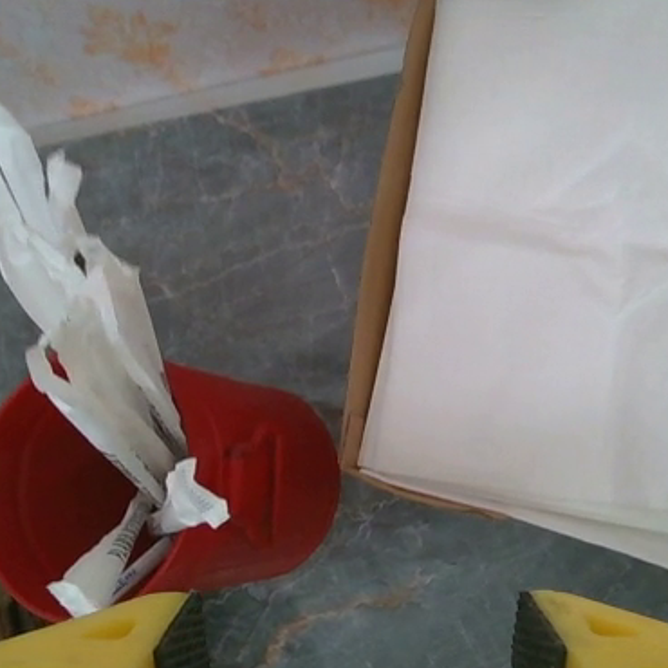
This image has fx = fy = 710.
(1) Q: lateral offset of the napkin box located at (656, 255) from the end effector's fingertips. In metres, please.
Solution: 0.104 m right to line up with the napkin box located at (656, 255).
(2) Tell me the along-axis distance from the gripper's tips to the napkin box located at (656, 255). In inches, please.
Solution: Around 6.6 in forward.
